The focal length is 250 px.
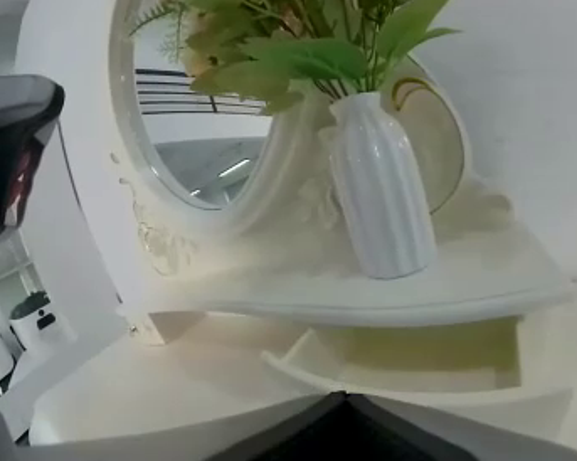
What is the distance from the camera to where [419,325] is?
11.8 cm

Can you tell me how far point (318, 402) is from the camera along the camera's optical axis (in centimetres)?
8.5

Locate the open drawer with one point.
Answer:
[424, 350]

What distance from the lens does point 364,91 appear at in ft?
0.528

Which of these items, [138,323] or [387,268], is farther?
[138,323]

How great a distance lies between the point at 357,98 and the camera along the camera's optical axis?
0.160 m

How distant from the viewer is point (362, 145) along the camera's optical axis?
0.514ft

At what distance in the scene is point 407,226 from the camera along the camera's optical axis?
156 millimetres

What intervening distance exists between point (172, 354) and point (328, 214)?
14.61 inches

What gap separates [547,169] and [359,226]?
222 millimetres

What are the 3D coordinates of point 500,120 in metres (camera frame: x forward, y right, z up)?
(0.199, 0.207, 0.124)

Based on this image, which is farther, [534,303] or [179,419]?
[179,419]

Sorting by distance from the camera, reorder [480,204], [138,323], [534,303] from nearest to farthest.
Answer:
1. [534,303]
2. [480,204]
3. [138,323]

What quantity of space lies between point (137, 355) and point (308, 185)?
0.490 meters

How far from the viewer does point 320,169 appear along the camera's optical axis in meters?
0.287

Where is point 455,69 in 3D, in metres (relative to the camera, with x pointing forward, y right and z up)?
(0.214, 0.162, 0.178)

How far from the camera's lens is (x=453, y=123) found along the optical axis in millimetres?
192

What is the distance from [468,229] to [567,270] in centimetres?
15.8
